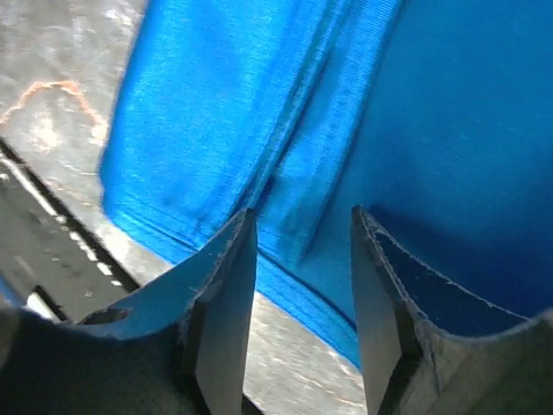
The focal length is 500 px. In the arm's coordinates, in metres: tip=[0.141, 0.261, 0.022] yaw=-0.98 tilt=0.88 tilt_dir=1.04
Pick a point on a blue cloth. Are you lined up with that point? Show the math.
Blue cloth: pixel (489, 59)
Spot straight below the gripper: (315, 216)
Offset right in the image ≈ 0.050 m
Offset up in the image ≈ 0.046 m
Image right, in the arm's axes = (cos(yaw), sin(yaw)) = (cos(-0.98), sin(-0.98)) = (0.557, -0.830)
Image up, in the arm's axes = (-sin(yaw), cos(yaw)) = (0.830, 0.557)
Move = offset right * image right + offset up * image up = 0.050 * (0.557, -0.830) + 0.046 * (0.830, 0.557) = (0.066, -0.016) m
New position = tip + move = (0.141, 0.261) + (0.066, -0.016) = (0.207, 0.245) m
Distance to move = sqrt(0.066^2 + (-0.016)^2) = 0.068 m
Lined up (within 0.02 m)? 0.068 >= 0.02, so no
